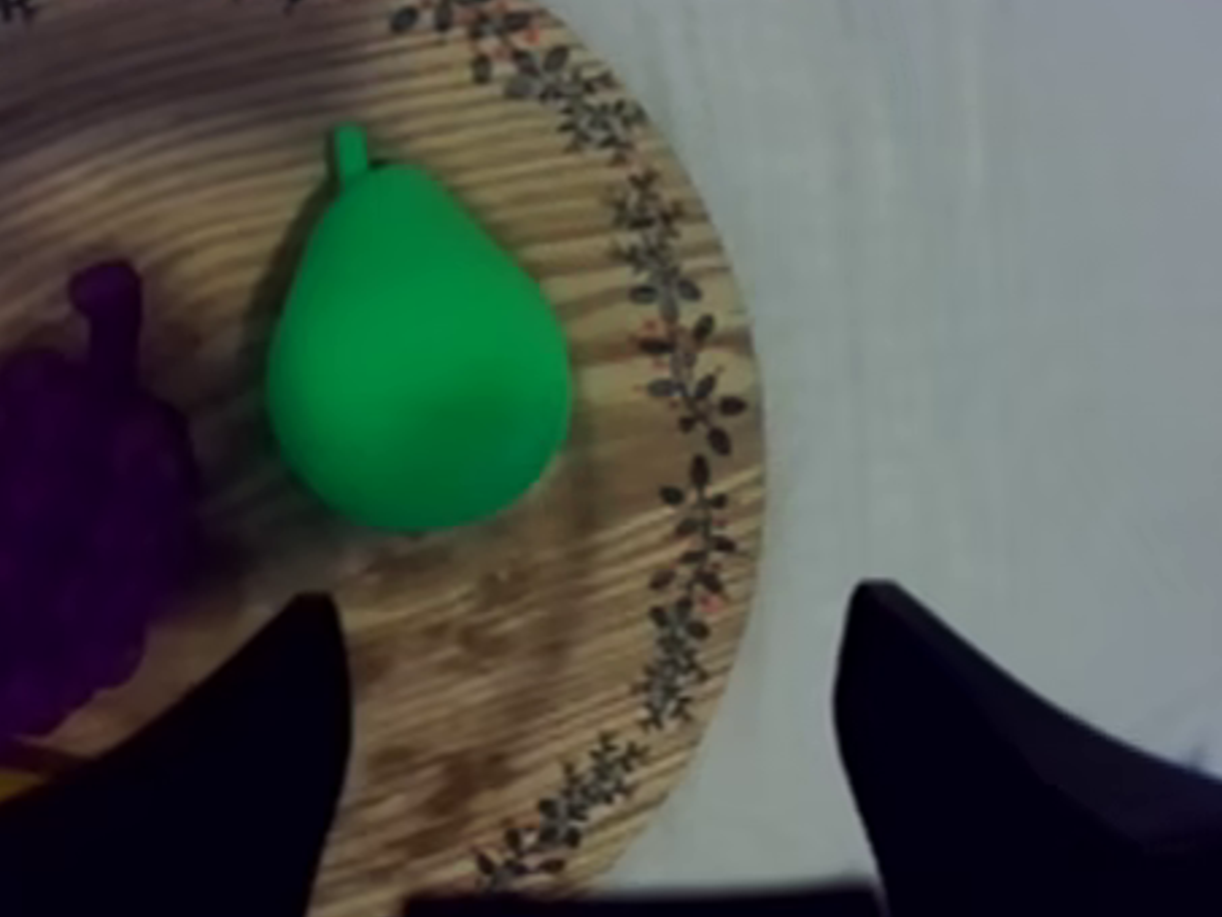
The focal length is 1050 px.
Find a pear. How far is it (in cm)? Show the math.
Position in the image: (416, 349)
Edges: (376, 528), (470, 215)
Apparent size = √((470 − 376)² + (528 − 215)²) = 327 px
Physical size ≈ 7.4 cm
Distance = focal length × physical size ÷ apparent size = 1050 × 7.4 ÷ 327 = 23.8 cm
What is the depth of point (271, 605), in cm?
26.9
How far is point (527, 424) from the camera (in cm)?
22.9
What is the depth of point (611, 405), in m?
0.28
